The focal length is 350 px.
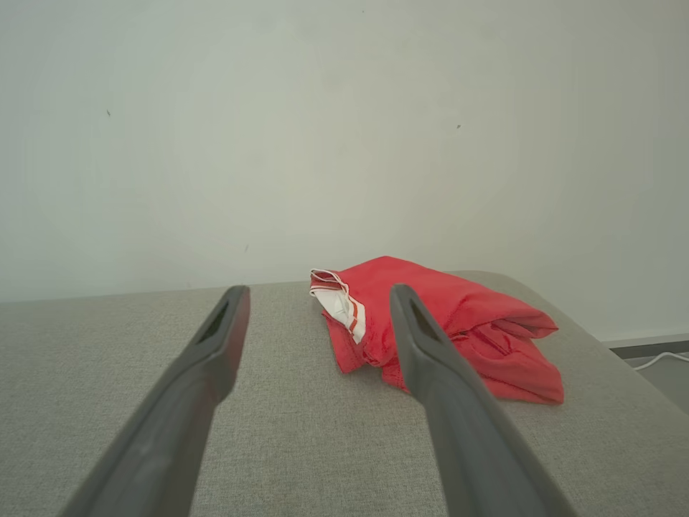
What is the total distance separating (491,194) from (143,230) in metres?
0.61

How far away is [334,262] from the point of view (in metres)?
0.66

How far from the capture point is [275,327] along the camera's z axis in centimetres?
38.4

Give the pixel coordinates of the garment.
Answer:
[468, 330]

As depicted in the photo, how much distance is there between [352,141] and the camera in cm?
57.8

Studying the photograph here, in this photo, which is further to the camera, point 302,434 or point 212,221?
point 212,221

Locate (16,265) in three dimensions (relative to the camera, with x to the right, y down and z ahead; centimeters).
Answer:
(-58.0, 1.2, 58.5)

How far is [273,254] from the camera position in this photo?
2.084 ft

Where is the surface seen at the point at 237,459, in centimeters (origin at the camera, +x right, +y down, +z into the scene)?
(-7.6, 14.3, 24.6)

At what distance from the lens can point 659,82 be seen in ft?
1.99

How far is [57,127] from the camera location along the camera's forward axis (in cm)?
51.3

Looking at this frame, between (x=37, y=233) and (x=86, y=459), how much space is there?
0.51 metres

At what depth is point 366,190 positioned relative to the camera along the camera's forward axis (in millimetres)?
613

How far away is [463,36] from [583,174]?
33.4cm

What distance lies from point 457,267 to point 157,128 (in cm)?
57.5

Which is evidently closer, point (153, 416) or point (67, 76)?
point (153, 416)

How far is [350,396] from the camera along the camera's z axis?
0.30 m
